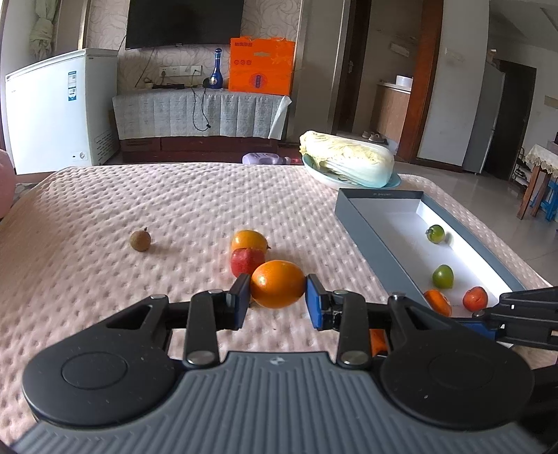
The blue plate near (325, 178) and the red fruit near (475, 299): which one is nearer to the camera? The red fruit
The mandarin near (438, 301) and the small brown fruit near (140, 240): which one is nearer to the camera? The mandarin
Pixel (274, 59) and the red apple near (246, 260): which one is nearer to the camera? The red apple near (246, 260)
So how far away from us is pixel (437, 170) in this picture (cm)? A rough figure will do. ~254 cm
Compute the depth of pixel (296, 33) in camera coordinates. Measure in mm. ~1698 mm
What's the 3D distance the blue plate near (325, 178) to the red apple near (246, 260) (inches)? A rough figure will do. ~10 in
